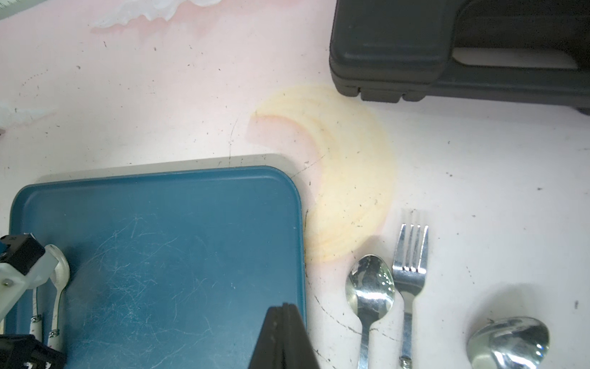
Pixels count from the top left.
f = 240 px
Operator: The black case at [403, 26] or the spoon at [58, 268]: which one is nearer the camera?
Robot: The black case
Operator: What's the distance from my viewpoint to point [73, 53]?
Robot: 29.5 cm
Operator: Say how much deeper point [198, 271] sits than point [395, 11].
Robot: 8.4 cm
Operator: point [91, 240] further than 50 cm from cam
Write 1 for yes and 0 for no.
Robot: 0
Operator: What distance is point [272, 274] from the camera at?
Robot: 21.6 cm
Operator: Tell me the distance from the viewpoint to point [234, 270].
Robot: 22.4 cm
Operator: So how far away from us is point [306, 101] in this picture?
Robot: 22.2 cm
Operator: If you measured straight from point [395, 11] to the black case at [403, 26] with a ruler, what would you get?
Robot: 1.0 cm
